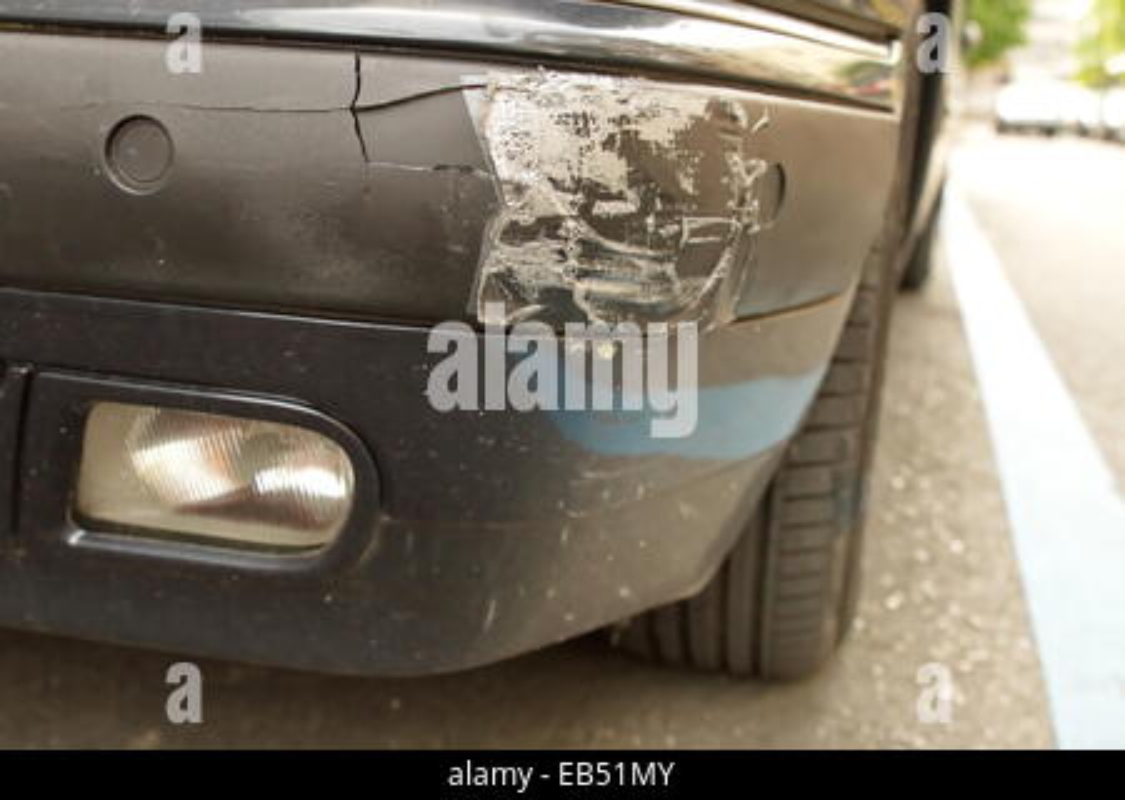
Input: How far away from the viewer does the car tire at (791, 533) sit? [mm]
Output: 1401 mm
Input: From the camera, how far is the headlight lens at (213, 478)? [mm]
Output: 1125 mm
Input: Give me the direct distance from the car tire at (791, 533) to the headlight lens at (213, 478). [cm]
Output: 49.5 cm
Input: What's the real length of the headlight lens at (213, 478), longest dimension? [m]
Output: 0.175 m
